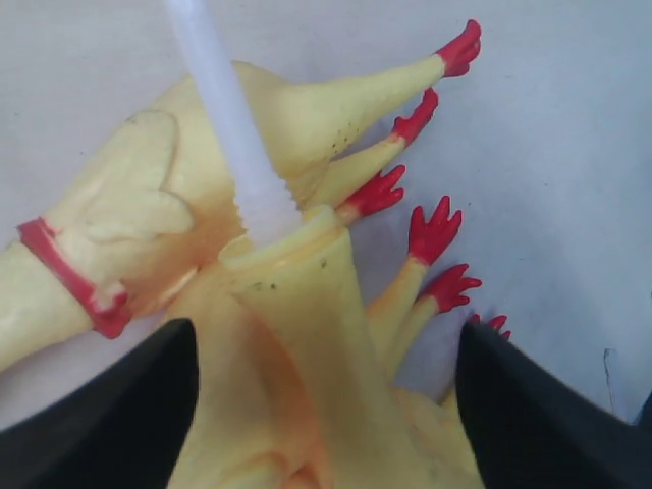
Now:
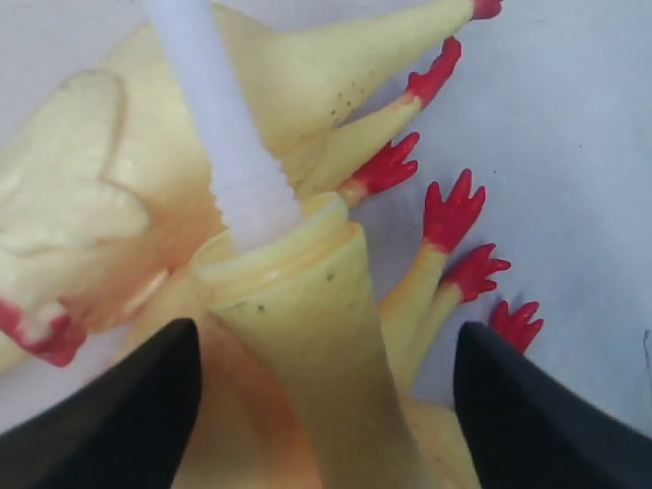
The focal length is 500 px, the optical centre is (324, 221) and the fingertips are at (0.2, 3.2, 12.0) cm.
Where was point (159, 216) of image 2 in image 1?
[200, 219]
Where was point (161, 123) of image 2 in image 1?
[205, 150]
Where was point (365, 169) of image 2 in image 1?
[358, 194]
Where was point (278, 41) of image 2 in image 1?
[292, 91]
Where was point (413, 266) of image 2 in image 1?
[397, 277]
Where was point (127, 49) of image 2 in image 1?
[178, 94]
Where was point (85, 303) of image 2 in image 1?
[135, 287]
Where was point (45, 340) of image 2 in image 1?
[109, 310]
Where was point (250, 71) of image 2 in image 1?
[269, 113]
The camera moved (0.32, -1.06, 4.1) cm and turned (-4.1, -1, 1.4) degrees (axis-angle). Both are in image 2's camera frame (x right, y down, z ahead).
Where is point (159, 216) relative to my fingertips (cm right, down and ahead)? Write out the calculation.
Match in image 1: (200, 219)
Lens distortion: small
Without the rotation = (200, 219) rotated by (4.1, 1, -1.4) degrees = (208, 186)
Shift in x = 208 − 159 = 49 px
Pixels from centre = 208 − 324 = -116 px
Depth = (focal length × move right − pixels from centre × move ahead) / shift = (500 × 0.32 − (-116) × 4.1) / 49 = (160 − (-475.6)) / 49 = 635.6 / 49 = 13.0 cm
Right of the camera = (x − centre x) × depth / focal length = (159 − 324) × 13.0 / 500 = -4.3 cm
Down from the camera = (y − centre y) × depth / focal length = (216 − 221) × 13.0 / 500 = -0.1 cm
Offset = (right, down, depth) − fingertips = (-4.3, -0.1, 13.0) − (0.2, 3.2, 12.0) = (-4.5, -3.3, 1.0) cm
Between the fingers? no
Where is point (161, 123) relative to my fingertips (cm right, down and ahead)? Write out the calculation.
Match in image 1: (205, 150)
Lens distortion: small
Without the rotation = (205, 150) rotated by (4.1, 1, -1.4) degrees = (211, 116)
Shift in x = 211 − 161 = 50 px
Pixels from centre = 211 − 324 = -113 px
Depth = (focal length × move right − pixels from centre × move ahead) / shift = (500 × 0.32 − (-113) × 4.1) / 50 = (160 − (-463.3)) / 50 = 623.3 / 50 = 12.5 cm
Right of the camera = (x − centre x) × depth / focal length = (161 − 324) × 12.5 / 500 = -4.1 cm
Down from the camera = (y − centre y) × depth / focal length = (123 − 221) × 12.5 / 500 = -2.5 cm
Offset = (right, down, depth) − fingertips = (-4.1, -2.5, 12.5) − (0.2, 3.2, 12.0) = (-4.3, -5.7, 0.5) cm
Between the fingers? no
